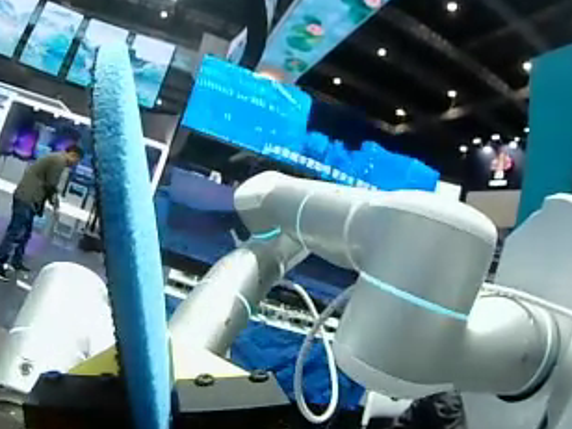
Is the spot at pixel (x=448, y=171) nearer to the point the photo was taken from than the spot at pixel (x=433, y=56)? no
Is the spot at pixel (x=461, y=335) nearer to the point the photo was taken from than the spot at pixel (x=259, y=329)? yes
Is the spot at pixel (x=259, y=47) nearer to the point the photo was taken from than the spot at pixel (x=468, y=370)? no
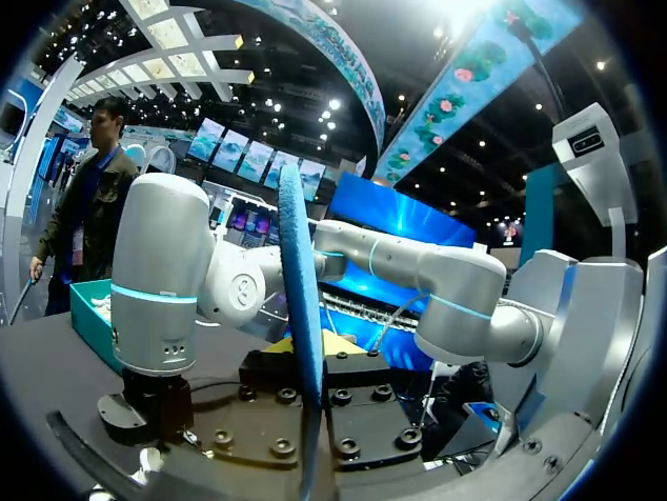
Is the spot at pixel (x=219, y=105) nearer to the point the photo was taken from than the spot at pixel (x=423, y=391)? no
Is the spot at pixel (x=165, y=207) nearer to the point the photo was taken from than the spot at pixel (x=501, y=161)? yes
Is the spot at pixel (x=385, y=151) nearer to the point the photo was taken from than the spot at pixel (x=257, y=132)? yes
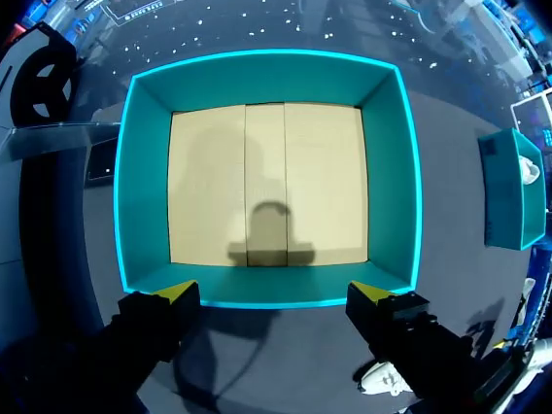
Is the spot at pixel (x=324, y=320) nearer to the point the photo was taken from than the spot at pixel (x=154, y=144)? no
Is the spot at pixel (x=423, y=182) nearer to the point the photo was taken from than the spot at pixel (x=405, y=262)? no
